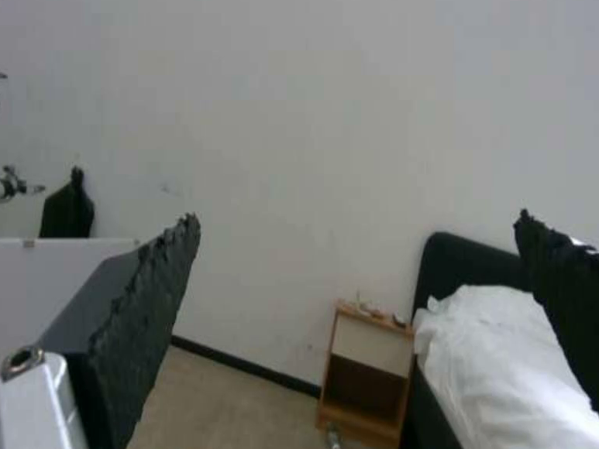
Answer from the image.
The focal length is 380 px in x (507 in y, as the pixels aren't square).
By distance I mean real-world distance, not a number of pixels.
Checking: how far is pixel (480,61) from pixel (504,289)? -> About 3.0 ft.
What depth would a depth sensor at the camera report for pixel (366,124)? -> About 6.8 ft.
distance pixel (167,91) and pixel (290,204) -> About 2.8 ft.
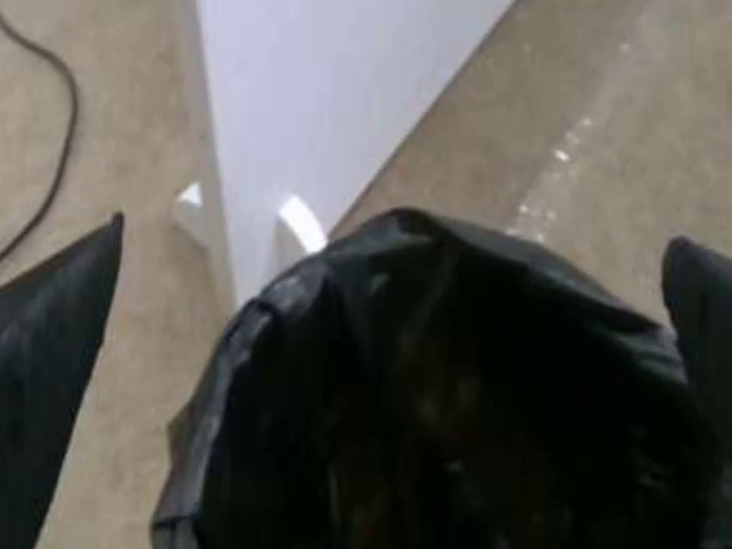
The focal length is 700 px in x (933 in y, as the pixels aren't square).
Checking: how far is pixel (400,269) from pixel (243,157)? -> About 0.7 ft.
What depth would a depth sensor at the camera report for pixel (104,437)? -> About 2.0 ft.
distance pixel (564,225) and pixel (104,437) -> About 1.7 ft.
